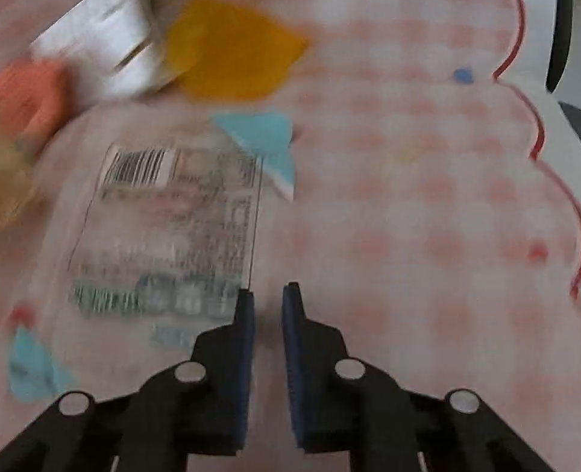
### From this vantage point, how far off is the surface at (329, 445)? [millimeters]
~69 mm.

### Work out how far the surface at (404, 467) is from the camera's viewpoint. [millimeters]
~54 mm.

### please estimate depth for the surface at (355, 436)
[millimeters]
~68 mm.

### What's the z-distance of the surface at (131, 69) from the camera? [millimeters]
~174 mm.

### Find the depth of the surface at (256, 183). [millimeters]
~152 mm.

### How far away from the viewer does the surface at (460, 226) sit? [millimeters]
~134 mm.

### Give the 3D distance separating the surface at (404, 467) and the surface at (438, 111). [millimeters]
~165 mm.

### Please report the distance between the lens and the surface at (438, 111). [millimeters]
~171 mm.

